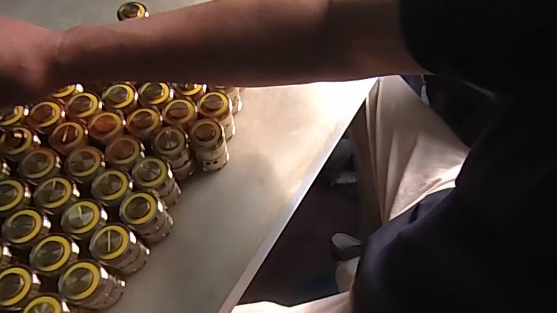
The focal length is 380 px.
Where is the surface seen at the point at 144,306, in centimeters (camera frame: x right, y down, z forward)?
(-13.5, 15.1, 37.9)

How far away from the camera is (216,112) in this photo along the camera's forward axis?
42.9 centimetres

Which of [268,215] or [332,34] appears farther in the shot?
[268,215]

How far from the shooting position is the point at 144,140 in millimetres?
413

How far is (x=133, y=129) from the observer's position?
410 millimetres

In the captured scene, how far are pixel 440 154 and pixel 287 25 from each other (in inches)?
15.57

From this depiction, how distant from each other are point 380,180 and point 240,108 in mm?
292

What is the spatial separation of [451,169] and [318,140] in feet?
0.81

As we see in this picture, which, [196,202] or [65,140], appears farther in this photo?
[196,202]

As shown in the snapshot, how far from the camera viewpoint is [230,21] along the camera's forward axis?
0.33 meters

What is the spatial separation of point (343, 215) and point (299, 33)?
1005 millimetres

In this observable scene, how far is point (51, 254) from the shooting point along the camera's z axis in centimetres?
34.5

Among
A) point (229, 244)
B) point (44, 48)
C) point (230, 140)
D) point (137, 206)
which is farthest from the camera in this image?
point (230, 140)

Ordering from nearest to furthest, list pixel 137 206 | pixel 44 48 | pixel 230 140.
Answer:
pixel 44 48 → pixel 137 206 → pixel 230 140

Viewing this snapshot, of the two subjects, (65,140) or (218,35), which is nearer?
(218,35)

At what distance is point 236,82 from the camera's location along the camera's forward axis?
0.38 meters

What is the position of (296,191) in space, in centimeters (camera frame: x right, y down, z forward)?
(2.1, 4.3, 45.4)

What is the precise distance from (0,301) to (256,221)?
0.25 meters

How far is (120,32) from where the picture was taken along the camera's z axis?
325 millimetres

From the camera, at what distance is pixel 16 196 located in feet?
1.22

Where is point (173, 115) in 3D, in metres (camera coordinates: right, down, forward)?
(-0.116, -0.045, 0.417)

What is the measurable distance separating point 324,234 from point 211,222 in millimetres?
885

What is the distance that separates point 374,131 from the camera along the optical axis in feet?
2.27
